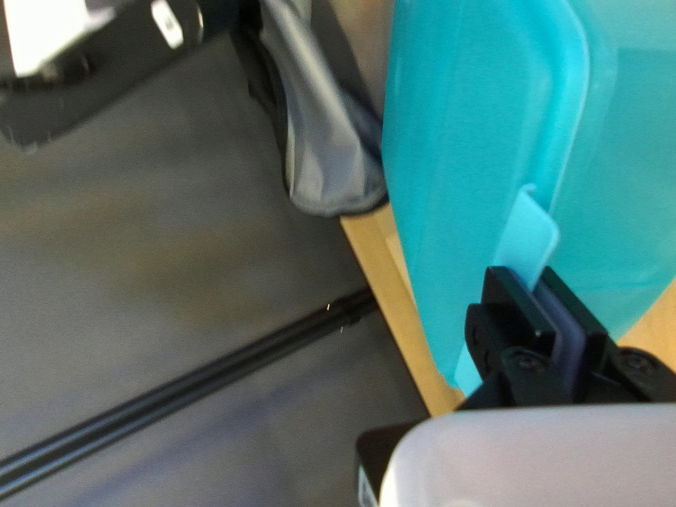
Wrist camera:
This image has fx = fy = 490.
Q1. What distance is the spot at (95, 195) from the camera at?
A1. 68.6 cm

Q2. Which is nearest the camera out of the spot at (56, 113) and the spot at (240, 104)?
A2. The spot at (56, 113)

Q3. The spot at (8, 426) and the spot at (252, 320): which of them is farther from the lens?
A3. The spot at (252, 320)

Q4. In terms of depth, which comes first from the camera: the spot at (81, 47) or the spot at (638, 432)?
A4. The spot at (638, 432)

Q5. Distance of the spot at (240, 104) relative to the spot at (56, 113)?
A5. 55.7 cm

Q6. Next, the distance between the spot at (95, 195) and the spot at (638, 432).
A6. 73.0 cm

